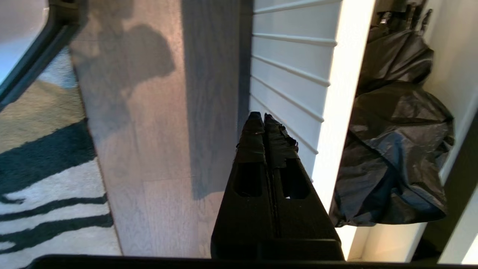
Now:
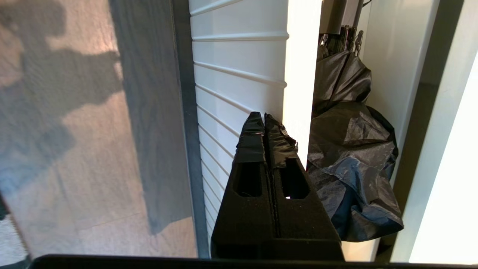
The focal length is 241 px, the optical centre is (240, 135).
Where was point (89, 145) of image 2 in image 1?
[161, 108]
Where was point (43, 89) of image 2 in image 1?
[133, 55]
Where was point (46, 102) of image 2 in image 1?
[133, 66]
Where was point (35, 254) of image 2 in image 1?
[110, 194]
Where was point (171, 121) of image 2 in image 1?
[232, 96]
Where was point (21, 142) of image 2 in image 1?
[111, 98]
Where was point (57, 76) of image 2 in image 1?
[144, 44]
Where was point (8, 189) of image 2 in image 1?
[98, 136]
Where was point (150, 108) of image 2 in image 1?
[216, 81]
